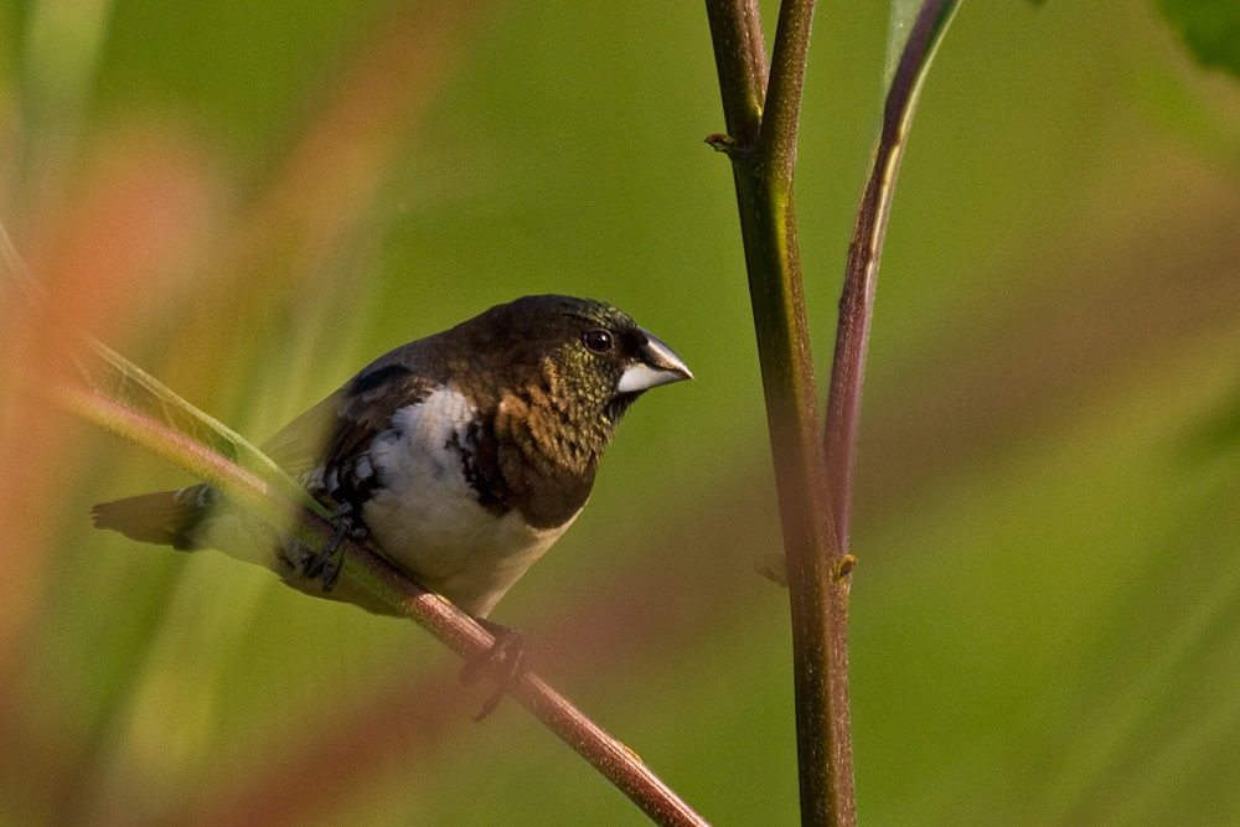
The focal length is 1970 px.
* **the bird perched on branch depth from viewpoint (mm):** 289
* **distance from point (920,42) to the bird perched on branch at (444,449) (mm):** 122
* **Euclidean point (1110,192)–point (765,195) (mm):** 258
* **nearest pick (point (920,42), point (330,460)):** point (920,42)
* **distance from camera to point (765,195) (mm):** 166
* **point (1110,192) depth from viewpoint (mm):** 407
